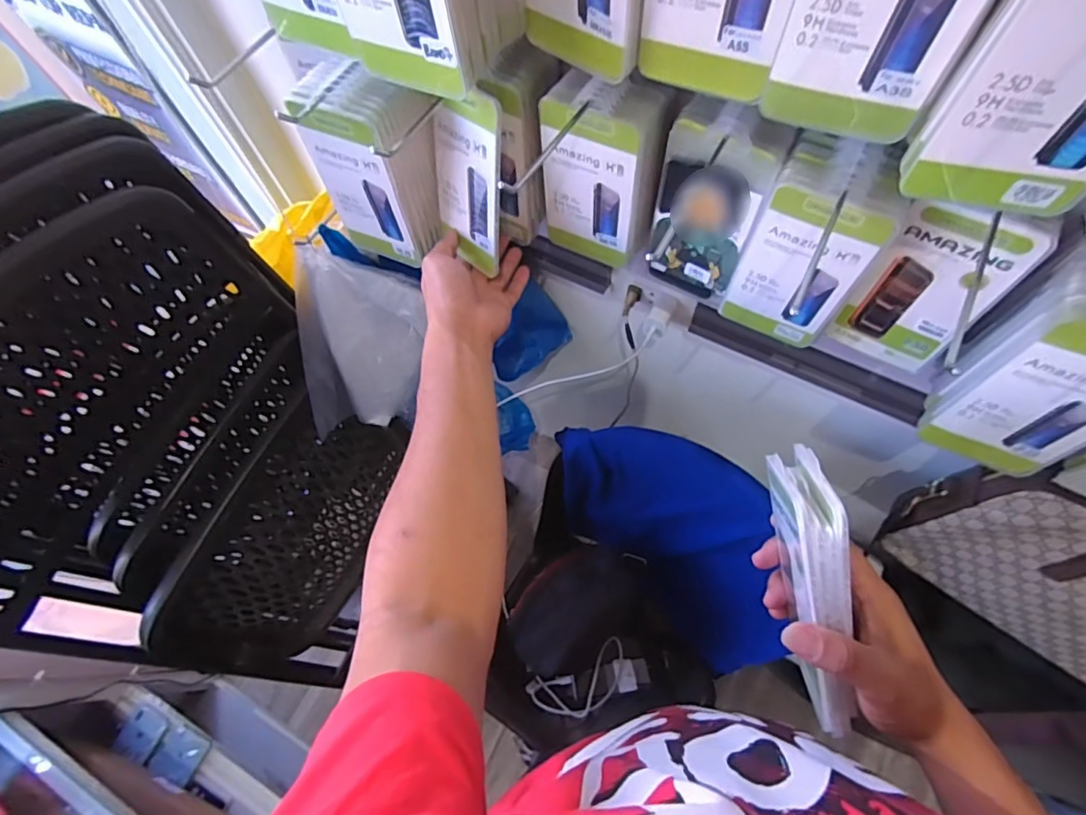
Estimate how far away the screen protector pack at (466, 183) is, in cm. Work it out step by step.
Edge pixels: (477, 88), (477, 269)
True span: about 16.5 cm
Apparent span = 269 - 88 = 181 px
Focal length: about 550 px
Distance from the camera = focal length * true span / apparent span = 550 * 16.5 / 181 = 50.1 cm
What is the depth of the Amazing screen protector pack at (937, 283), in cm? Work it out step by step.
Edge pixels: (826, 334), (1060, 218)
True span: about 20.8 cm
Apparent span = sqrt((1060 - 826)^2 + (334 - 218)^2) = 261 px
Distance from the camera = focal length * true span / apparent span = 550 * 20.8 / 261 = 43.8 cm
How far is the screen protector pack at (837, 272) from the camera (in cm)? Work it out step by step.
Edge pixels: (876, 183), (761, 332)
True span: about 15.3 cm
Apparent span = sqrt((876 - 761)^2 + (332 - 183)^2) = 188 px
Distance from the camera = focal length * true span / apparent span = 550 * 15.3 / 188 = 44.8 cm
